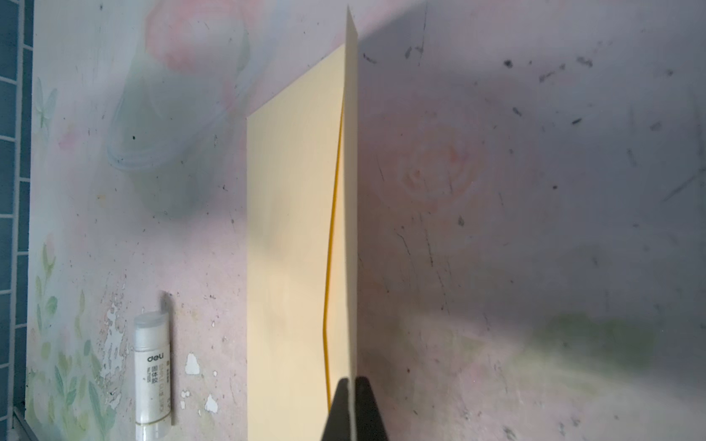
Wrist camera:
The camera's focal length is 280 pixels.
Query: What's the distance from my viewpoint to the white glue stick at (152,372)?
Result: Around 232 mm
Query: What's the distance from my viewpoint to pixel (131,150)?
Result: Around 295 mm
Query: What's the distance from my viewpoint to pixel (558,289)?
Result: Around 114 mm
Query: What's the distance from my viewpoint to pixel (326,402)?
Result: Around 147 mm
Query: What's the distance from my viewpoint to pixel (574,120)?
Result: Around 113 mm
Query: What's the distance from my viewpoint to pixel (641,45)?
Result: Around 105 mm
